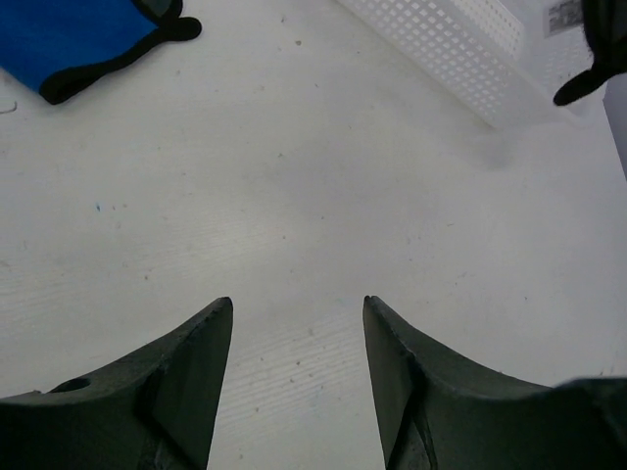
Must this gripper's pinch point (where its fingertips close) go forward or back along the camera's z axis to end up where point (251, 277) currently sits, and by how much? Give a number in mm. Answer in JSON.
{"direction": "forward", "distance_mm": 179}

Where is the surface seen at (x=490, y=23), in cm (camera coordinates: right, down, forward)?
(23.3, -29.4, 51.5)

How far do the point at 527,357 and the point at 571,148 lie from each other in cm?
32.0

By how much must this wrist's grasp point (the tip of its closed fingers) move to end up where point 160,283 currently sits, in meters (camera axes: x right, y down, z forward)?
(-0.116, 0.011, 0.148)

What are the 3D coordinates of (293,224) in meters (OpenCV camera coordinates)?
(-0.024, -0.012, 0.352)

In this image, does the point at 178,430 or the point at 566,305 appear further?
the point at 566,305

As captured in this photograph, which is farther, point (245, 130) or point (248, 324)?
point (245, 130)

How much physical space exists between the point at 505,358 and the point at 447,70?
0.34 metres

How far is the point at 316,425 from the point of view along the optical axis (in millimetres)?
331

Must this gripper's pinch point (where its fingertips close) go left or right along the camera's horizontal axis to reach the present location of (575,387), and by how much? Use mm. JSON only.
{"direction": "right", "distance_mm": 32}

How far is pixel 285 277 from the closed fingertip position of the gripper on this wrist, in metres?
0.19

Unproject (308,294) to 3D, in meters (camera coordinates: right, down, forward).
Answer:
(-0.011, 0.051, 0.347)

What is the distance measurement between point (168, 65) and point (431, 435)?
13.81 inches

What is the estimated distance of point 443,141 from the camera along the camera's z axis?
1.473 ft

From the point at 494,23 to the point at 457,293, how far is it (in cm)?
37.9

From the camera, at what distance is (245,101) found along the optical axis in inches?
13.81

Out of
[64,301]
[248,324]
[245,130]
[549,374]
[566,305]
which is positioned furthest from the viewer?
[566,305]

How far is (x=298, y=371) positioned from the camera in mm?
332

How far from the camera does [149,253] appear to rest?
296 mm

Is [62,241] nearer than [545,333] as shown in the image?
Yes

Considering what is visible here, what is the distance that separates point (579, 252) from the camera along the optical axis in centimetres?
52.7

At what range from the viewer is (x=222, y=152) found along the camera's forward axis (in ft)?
1.09

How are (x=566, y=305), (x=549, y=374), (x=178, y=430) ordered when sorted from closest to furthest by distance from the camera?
(x=178, y=430) → (x=549, y=374) → (x=566, y=305)

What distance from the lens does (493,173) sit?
477 mm

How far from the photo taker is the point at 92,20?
0.978 feet

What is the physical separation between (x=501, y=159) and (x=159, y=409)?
508 millimetres

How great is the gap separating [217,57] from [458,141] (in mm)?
290
